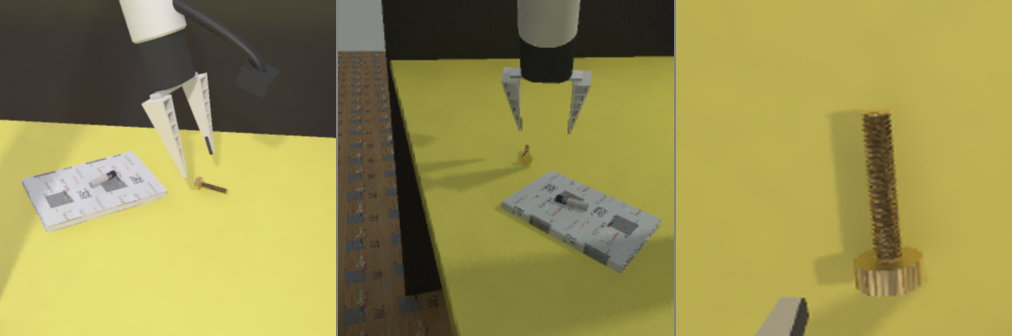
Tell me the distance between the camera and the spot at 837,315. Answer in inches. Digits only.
8.0
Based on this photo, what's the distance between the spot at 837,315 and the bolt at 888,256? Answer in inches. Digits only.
1.2
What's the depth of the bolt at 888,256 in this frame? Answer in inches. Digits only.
7.2
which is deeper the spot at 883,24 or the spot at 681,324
spot at 681,324
